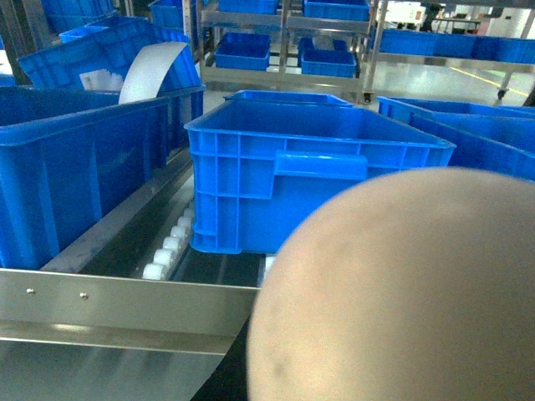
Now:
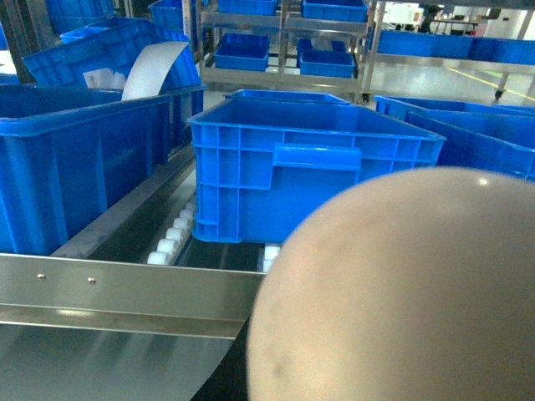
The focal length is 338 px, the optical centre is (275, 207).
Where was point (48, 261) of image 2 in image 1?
[37, 275]
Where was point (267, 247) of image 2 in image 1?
[267, 258]
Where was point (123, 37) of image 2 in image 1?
[120, 37]
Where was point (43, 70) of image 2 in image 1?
[38, 71]
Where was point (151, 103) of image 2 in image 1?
[149, 106]
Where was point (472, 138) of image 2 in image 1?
[481, 143]
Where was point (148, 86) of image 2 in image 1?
[146, 88]
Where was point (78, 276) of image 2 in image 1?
[69, 291]
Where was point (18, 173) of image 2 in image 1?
[5, 183]
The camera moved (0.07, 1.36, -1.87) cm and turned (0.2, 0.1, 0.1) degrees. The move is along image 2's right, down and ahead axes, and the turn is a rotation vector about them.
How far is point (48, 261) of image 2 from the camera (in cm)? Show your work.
Match in image 1: (37, 275)
Lens distortion: small
Without the rotation = (37, 275) rotated by (-0.2, -0.1, -0.1) degrees = (36, 277)
Shift in y = 277 - 261 = 16 px
Pixels from centre = 277 - 207 = 70 px
Depth = (focal length * move down - pixels from centre * move ahead) / shift = (338 * 1.36 - 70 * (-1.87)) / 16 = (459.68 - (-130.9)) / 16 = 590.58 / 16 = 36.9 cm
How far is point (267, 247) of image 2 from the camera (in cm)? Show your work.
Match in image 1: (267, 258)
Lens distortion: small
Without the rotation = (267, 258) rotated by (-0.2, -0.1, -0.1) degrees = (266, 259)
Shift in y = 259 - 247 = 12 px
Pixels from centre = 259 - 207 = 52 px
Depth = (focal length * move down - pixels from centre * move ahead) / shift = (338 * 1.36 - 52 * (-1.87)) / 12 = (459.68 - (-97.24)) / 12 = 556.92 / 12 = 46.4 cm
